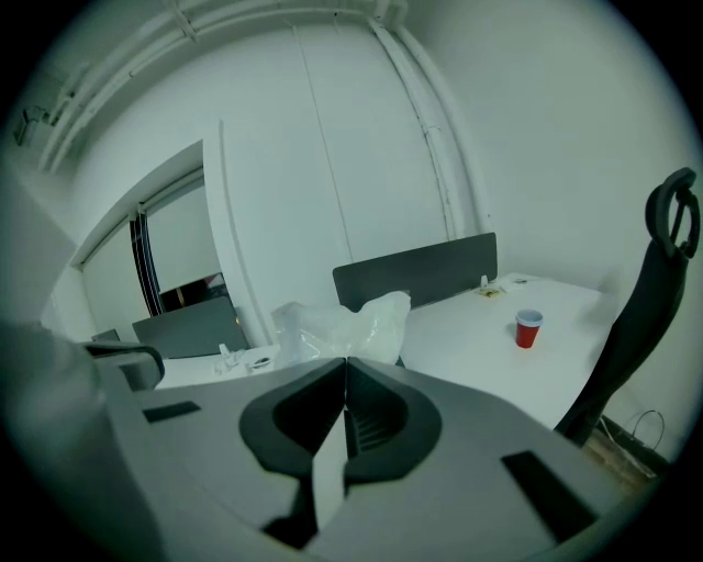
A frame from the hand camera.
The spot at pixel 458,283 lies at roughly 684 millimeters from the camera.
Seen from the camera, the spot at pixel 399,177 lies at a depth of 683 millimeters.
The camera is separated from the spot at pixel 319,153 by 618 millimeters.
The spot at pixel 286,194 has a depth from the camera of 631 millimeters.
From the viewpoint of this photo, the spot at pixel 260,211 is 626 millimeters away.
